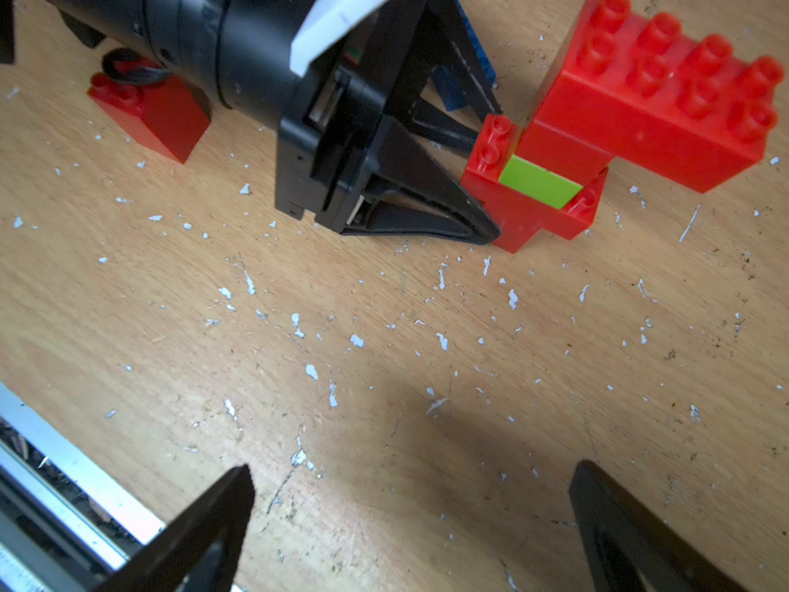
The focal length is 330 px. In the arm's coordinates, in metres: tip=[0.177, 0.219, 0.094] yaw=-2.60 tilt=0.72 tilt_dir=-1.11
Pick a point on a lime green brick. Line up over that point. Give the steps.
Lime green brick: at (524, 175)
Going straight down, the gripper lands at: (395, 437)
Error right in the image: about 0.053 m
Error up in the image: about 0.107 m
Image right, in the arm's axes = (cos(yaw), sin(yaw)) = (cos(-2.60), sin(-2.60)) = (-0.857, -0.516)
Image up, in the arm's axes = (-sin(yaw), cos(yaw)) = (0.516, -0.857)
Move = error right * image right + error up * image up = 0.053 * (-0.857, -0.516) + 0.107 * (0.516, -0.857) = (0.010, -0.119) m
Goal = tip + move = (0.177, 0.219) + (0.010, -0.119) = (0.187, 0.100) m
Length of the move = sqrt(0.010^2 + (-0.119)^2) = 0.119 m
Already lined up (within 0.02 m)? 0.119 >= 0.02, so no
